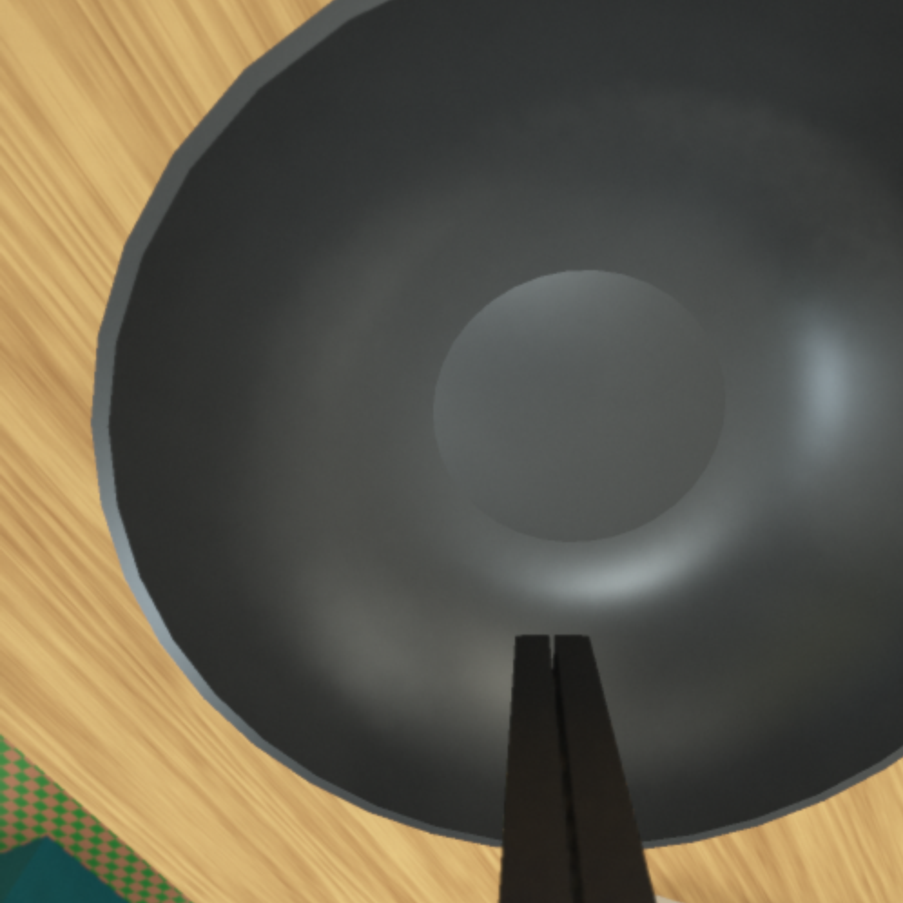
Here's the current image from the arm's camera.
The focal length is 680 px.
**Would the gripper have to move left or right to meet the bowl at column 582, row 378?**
Right

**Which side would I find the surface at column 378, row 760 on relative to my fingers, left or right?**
Left

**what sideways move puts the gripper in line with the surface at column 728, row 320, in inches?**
Right: 2in

